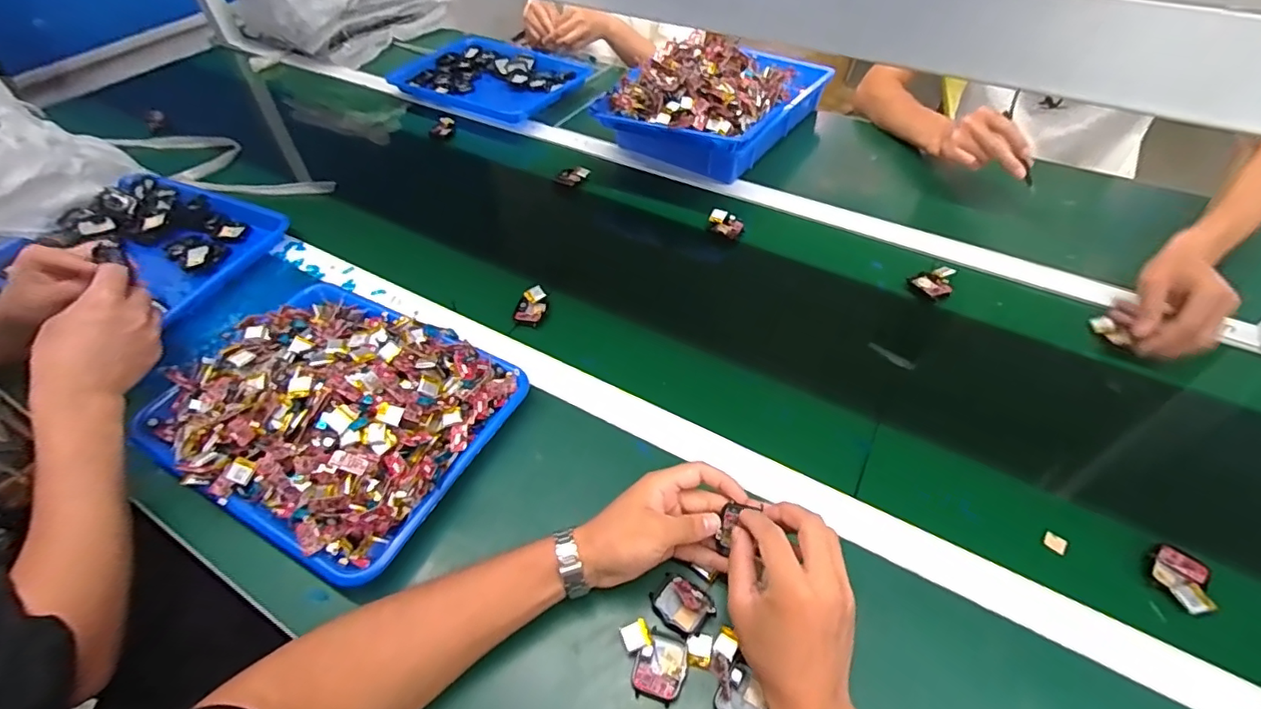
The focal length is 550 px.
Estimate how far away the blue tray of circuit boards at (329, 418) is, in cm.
54.9
